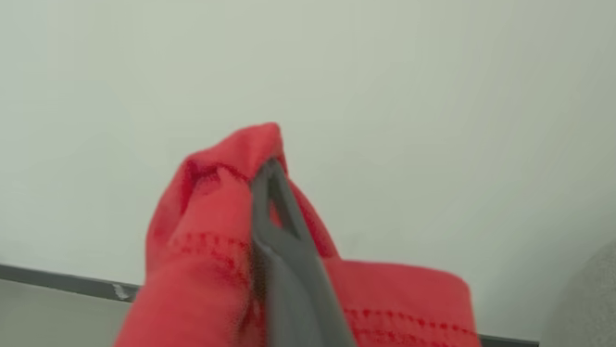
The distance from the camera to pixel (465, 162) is 50.0 centimetres.
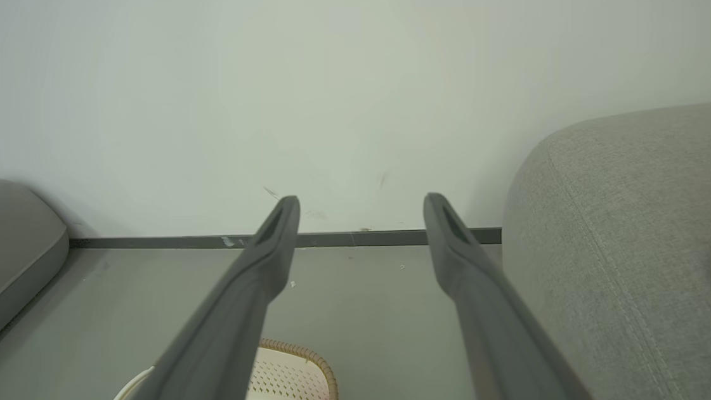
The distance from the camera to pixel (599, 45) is 39.5 centimetres.
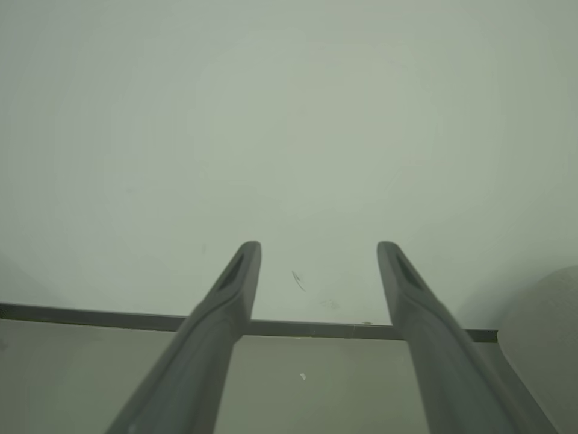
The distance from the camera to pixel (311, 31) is 42.5 centimetres.
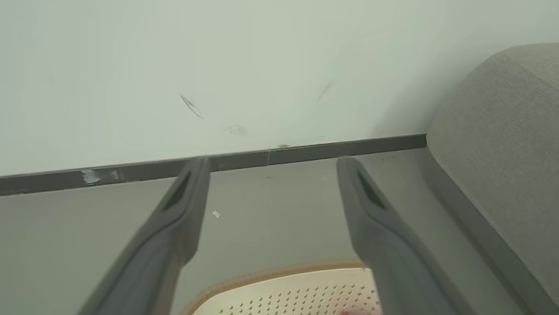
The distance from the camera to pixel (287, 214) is 62.2 centimetres.
